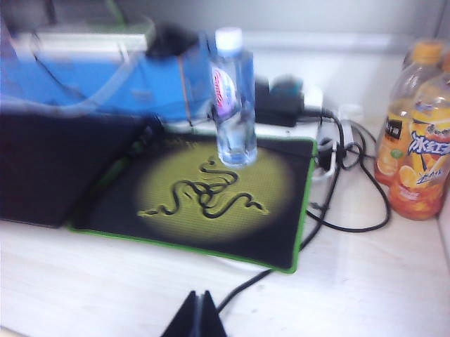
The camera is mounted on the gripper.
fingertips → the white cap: 34 centimeters.
